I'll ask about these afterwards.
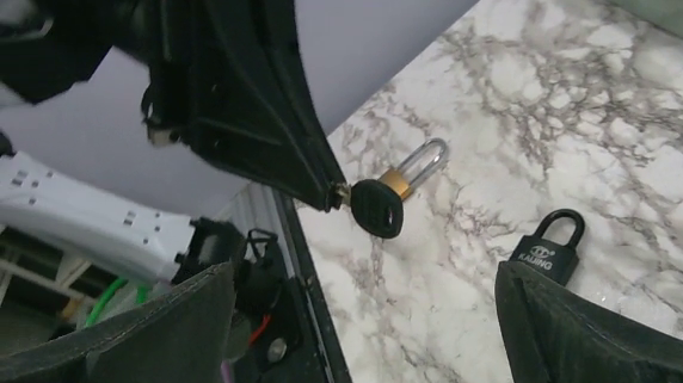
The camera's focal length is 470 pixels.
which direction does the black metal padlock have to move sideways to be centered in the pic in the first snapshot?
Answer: Left
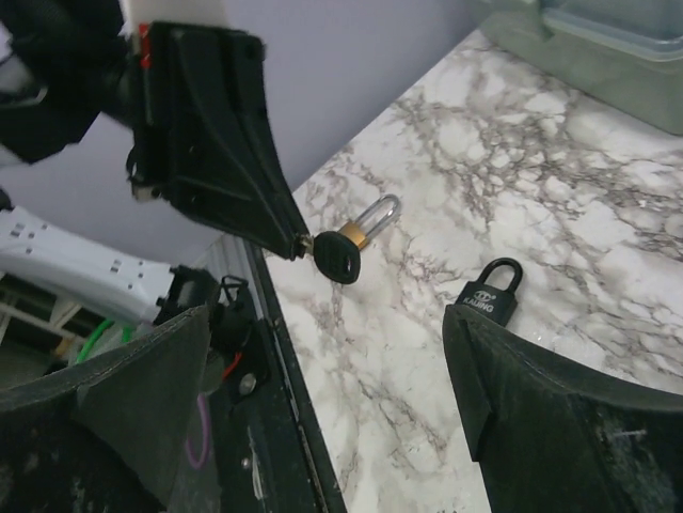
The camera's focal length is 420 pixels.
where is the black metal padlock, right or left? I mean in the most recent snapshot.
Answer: Right
